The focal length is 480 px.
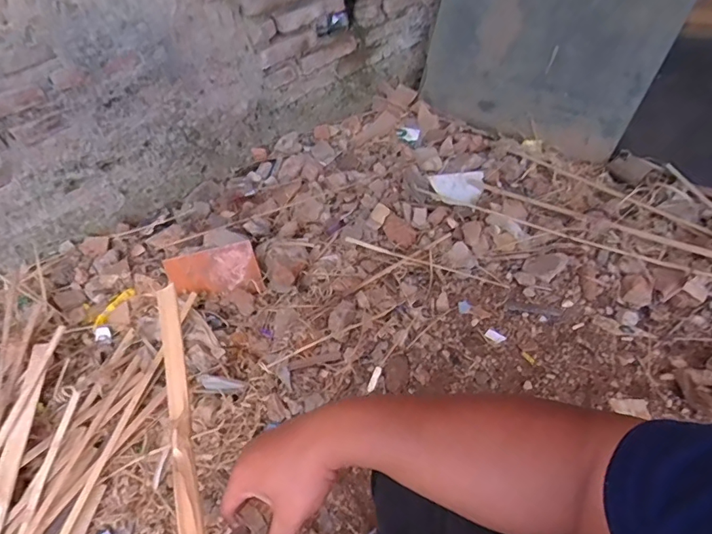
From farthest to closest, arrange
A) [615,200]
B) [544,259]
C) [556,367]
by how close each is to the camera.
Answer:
[615,200] > [544,259] > [556,367]

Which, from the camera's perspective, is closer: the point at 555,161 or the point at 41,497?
the point at 41,497

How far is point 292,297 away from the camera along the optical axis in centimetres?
109.6

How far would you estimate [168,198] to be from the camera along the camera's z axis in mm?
1392

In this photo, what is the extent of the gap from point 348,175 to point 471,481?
1135 mm

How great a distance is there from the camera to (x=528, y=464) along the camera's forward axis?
34.8 centimetres

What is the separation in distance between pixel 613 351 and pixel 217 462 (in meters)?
0.822

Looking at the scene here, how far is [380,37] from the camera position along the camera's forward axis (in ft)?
5.279

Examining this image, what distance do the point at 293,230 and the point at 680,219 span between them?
975 millimetres

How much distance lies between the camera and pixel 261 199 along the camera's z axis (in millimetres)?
1395

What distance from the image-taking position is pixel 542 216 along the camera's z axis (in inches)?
48.38

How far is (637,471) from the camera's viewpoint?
31.0cm

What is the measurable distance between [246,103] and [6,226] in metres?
0.671

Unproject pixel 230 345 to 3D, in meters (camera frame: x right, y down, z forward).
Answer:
(-0.255, 0.161, 0.980)

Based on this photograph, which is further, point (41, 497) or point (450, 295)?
point (450, 295)

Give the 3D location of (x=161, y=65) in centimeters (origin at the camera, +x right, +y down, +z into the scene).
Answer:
(-47.4, -49.3, 120.3)

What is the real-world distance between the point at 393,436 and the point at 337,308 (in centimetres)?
69.4

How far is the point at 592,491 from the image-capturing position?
33.0 cm

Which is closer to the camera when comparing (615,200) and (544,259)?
(544,259)

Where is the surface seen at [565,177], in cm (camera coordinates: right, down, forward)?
(58.7, -25.1, 131.3)

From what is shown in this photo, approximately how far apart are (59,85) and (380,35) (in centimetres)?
96.6

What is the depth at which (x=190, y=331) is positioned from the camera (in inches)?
39.38

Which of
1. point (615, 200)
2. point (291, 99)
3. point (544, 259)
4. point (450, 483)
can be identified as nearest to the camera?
point (450, 483)
